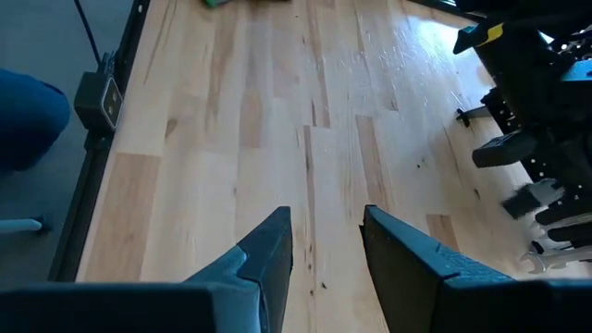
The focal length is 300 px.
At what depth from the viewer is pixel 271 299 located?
0.226 feet

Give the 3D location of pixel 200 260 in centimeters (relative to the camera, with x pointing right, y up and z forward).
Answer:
(-10.5, -9.6, 31.0)

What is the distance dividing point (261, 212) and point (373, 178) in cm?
17.0

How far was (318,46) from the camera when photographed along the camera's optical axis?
520 mm

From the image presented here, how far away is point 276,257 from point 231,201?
0.286 m

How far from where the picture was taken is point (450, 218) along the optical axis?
1.434ft

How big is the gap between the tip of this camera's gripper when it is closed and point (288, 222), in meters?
0.023

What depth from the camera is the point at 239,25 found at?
0.484 m

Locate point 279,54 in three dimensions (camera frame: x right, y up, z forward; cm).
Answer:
(-3.5, 18.3, 48.2)

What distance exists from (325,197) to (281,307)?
1.007ft

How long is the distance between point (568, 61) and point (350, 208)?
0.894 ft

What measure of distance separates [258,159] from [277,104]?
96mm

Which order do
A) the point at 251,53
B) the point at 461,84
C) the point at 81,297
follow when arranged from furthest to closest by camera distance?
the point at 461,84 → the point at 251,53 → the point at 81,297

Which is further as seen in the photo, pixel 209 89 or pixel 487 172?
pixel 487 172

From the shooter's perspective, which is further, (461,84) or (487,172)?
(461,84)

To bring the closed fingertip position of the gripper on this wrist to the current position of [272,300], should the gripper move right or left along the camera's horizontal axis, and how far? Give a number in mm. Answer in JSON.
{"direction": "left", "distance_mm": 17}

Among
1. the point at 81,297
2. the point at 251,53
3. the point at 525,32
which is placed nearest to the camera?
the point at 81,297

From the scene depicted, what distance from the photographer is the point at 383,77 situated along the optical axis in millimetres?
535

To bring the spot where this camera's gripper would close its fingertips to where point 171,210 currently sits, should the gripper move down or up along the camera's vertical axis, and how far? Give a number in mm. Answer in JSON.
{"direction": "down", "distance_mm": 28}

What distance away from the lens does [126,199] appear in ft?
1.030

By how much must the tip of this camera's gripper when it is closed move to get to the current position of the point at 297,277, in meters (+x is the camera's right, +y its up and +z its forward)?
(-0.015, -0.103, 0.222)

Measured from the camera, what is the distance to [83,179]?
309 mm

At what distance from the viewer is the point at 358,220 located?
0.388 m

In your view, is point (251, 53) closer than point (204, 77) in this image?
No

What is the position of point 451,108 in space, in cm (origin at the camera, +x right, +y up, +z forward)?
(28.0, 11.0, 55.6)

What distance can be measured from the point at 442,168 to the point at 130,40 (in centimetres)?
49.6

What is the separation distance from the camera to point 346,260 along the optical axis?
0.359m
